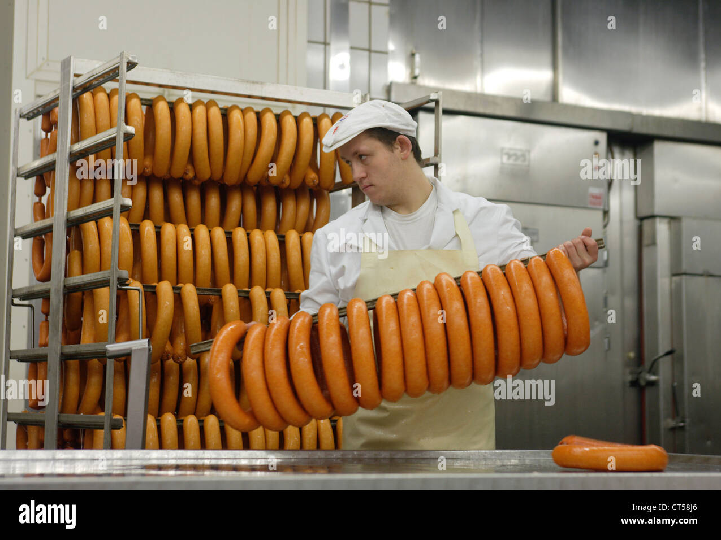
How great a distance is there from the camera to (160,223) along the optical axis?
3.10 m

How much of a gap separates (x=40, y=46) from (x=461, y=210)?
2.35 m

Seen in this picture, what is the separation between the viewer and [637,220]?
479 cm

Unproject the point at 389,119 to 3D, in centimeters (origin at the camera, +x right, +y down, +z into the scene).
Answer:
(9, -45, 234)

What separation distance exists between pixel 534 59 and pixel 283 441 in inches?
111

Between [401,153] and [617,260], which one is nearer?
[401,153]

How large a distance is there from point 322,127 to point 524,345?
1.80 meters

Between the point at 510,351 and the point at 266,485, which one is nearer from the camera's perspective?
the point at 266,485

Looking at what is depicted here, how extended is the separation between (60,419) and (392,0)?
9.42ft

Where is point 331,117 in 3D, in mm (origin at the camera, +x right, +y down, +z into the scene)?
(-126, -669, 3418)

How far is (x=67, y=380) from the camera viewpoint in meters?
2.83

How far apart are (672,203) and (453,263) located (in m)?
2.97

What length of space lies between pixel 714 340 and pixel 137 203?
3.48 meters

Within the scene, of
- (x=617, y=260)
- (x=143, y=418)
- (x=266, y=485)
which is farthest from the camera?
(x=617, y=260)

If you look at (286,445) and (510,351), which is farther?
(286,445)

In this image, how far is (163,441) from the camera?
2.82 meters

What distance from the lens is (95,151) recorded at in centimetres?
274

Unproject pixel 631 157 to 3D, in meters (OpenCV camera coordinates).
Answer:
(1.70, -0.70, 4.87)

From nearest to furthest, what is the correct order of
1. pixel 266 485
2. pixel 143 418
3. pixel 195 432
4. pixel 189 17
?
pixel 266 485 < pixel 143 418 < pixel 195 432 < pixel 189 17

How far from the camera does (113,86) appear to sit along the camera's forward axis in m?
3.67

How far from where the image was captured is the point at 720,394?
466 cm

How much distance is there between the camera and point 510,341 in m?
1.69

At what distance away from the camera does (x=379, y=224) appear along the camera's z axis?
2473 mm
